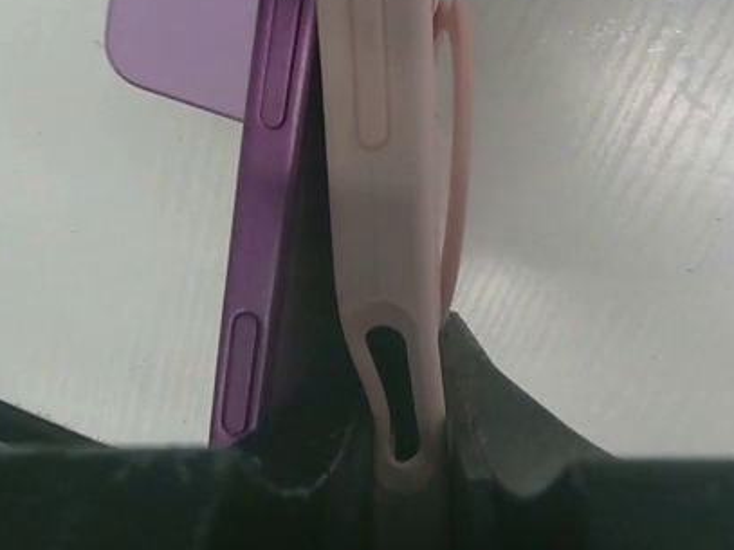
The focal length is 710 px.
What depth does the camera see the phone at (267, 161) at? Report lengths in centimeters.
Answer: roughly 8.7 cm
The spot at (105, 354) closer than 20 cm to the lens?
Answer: nope
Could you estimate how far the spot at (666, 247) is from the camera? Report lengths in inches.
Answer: roughly 7.4 in
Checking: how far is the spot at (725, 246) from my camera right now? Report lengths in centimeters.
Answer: roughly 18.3 cm
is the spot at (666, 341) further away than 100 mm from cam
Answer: yep
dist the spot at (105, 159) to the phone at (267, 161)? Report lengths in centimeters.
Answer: roughly 14.7 cm
